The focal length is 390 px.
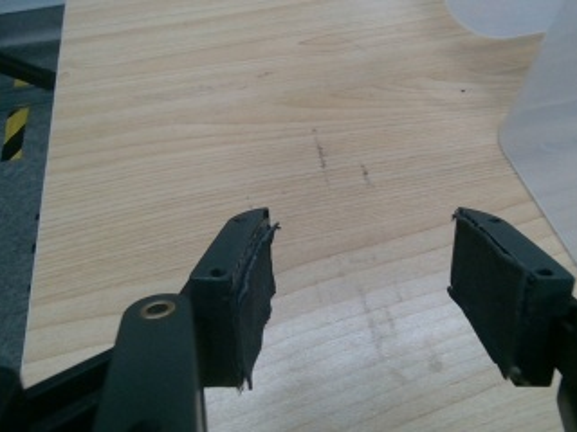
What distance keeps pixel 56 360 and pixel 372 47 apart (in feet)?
0.822

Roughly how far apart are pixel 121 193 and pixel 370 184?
132 millimetres

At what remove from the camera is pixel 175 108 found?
0.243 m

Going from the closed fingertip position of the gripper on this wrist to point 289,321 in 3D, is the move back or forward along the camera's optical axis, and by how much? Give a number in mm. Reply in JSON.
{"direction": "forward", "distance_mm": 61}

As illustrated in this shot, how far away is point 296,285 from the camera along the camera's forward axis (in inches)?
7.08

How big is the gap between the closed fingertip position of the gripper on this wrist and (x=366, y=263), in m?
0.075

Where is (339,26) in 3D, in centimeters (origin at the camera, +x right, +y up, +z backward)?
(3.7, 13.6, -27.5)

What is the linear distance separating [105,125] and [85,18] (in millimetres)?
113

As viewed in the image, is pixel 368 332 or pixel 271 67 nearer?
pixel 368 332

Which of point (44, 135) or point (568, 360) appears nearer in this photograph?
point (568, 360)

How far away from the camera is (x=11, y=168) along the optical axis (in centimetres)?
101.2

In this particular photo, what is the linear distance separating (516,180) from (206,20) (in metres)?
0.235

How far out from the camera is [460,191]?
199 millimetres

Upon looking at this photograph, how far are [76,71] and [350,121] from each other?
0.602 ft

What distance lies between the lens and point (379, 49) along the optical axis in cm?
26.0

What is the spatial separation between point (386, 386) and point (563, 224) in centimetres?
11.6

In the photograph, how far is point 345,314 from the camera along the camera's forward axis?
17.1cm

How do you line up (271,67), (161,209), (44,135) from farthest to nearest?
(44,135) → (271,67) → (161,209)

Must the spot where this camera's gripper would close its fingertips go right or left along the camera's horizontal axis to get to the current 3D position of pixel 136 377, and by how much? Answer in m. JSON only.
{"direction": "left", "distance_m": 0.041}

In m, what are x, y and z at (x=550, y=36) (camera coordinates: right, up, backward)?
(0.115, 0.079, -0.160)

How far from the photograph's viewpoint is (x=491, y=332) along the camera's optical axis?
81 millimetres

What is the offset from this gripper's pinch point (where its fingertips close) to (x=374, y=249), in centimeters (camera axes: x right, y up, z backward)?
(2.1, -1.0, -7.5)

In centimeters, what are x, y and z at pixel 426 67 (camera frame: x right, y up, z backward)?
(9.1, 9.8, -24.9)

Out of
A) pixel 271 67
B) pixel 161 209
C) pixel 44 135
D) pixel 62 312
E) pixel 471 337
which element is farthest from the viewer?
pixel 44 135

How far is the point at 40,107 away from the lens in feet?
3.661

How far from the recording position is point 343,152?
0.218 metres
